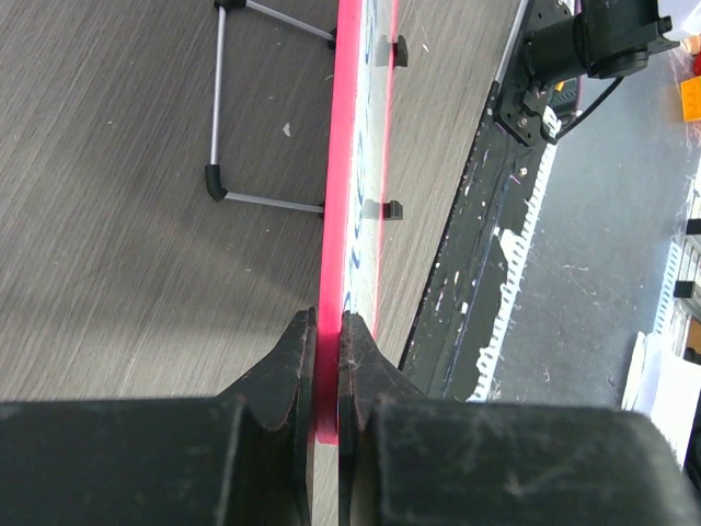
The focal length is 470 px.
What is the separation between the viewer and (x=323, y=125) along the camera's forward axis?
0.40 meters

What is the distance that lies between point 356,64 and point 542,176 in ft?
1.66

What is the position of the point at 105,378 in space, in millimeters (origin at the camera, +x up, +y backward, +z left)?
(-75, -299, 159)

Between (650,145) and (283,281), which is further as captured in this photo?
(650,145)

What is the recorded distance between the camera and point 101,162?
0.30 m

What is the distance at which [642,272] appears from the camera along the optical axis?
72.0 centimetres

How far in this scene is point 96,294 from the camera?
29.7 cm

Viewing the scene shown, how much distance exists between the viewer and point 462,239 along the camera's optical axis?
1.625 ft

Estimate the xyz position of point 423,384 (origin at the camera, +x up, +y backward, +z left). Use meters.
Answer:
(-0.118, -0.463, -0.070)

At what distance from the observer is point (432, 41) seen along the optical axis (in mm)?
470

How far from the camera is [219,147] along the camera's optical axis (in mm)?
345

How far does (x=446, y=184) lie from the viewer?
0.48m

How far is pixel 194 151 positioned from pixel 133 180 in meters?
0.05

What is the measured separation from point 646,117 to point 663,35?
34.8 cm

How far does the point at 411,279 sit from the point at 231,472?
42.6 cm

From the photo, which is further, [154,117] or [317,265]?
[317,265]

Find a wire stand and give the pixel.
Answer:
(217, 105)

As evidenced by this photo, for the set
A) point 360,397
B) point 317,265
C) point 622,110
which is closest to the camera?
point 360,397
